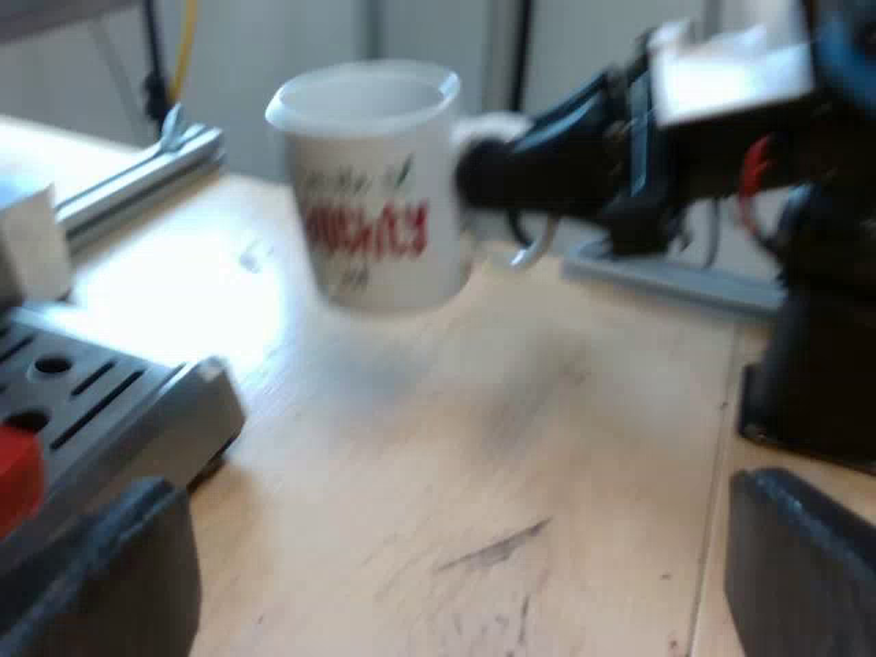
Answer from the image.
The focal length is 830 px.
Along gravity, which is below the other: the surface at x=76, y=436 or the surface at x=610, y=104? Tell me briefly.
Of the surface at x=76, y=436 and the surface at x=610, y=104, the surface at x=76, y=436 is lower.
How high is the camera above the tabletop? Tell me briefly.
The camera is 30.4cm above the tabletop.
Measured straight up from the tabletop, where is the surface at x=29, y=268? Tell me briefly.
Relative to the tabletop, the height of the surface at x=29, y=268 is 3.6cm.
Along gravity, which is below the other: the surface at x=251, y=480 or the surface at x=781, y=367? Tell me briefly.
The one that's lower is the surface at x=251, y=480.
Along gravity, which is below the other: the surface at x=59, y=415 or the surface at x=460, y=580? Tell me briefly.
The one that's lower is the surface at x=460, y=580.
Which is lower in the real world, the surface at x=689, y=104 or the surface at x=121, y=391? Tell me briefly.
Of the surface at x=689, y=104 and the surface at x=121, y=391, the surface at x=121, y=391 is lower.
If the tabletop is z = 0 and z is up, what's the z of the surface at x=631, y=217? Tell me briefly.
The surface at x=631, y=217 is 18.7cm above the tabletop.
